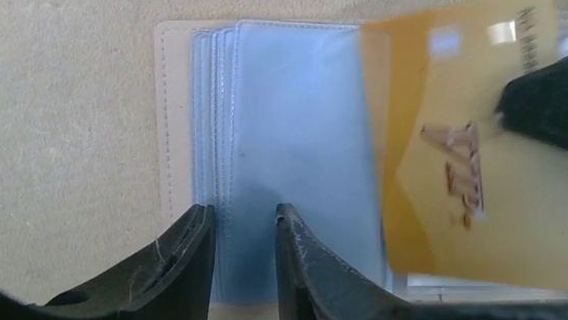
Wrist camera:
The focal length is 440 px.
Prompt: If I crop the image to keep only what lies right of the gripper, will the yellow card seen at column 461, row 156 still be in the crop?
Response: Yes.

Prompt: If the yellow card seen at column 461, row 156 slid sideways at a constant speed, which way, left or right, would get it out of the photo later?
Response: Left.

